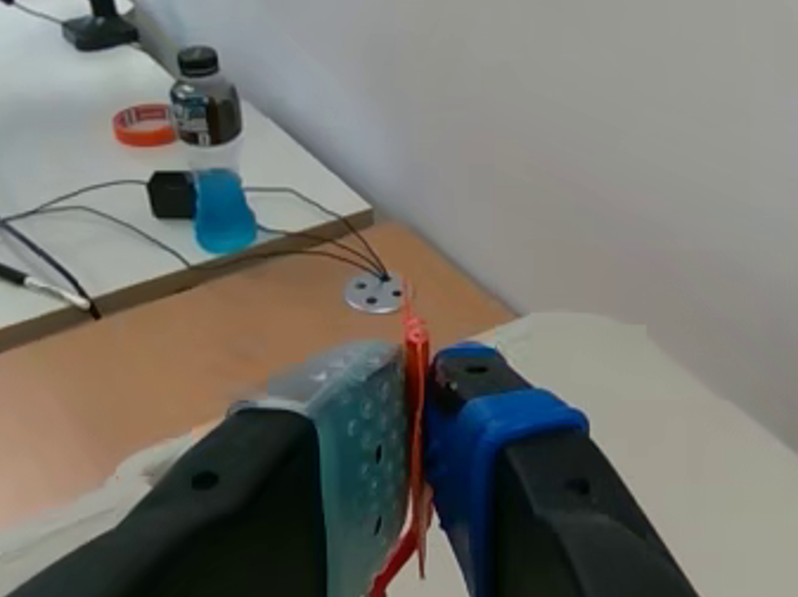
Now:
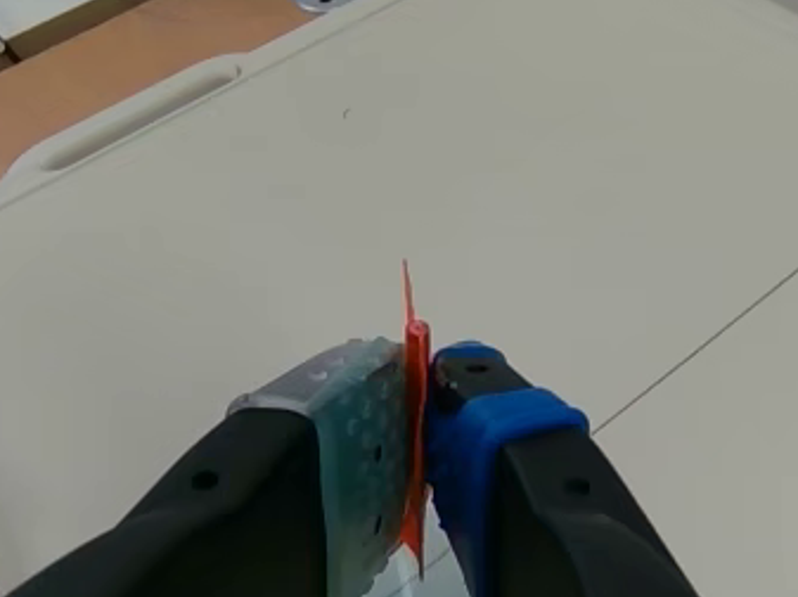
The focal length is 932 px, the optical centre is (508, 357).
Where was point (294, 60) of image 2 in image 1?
hidden
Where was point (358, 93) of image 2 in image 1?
hidden
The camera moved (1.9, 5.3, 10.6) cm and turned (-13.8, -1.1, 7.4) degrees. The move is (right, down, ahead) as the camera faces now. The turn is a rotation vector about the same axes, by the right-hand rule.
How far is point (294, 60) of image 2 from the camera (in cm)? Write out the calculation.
Same point in image 1: hidden, so can't triangulate
Depth ≈ 44.8 cm
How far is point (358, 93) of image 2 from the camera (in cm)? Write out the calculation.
Same point in image 1: hidden, so can't triangulate
Depth ≈ 43.1 cm
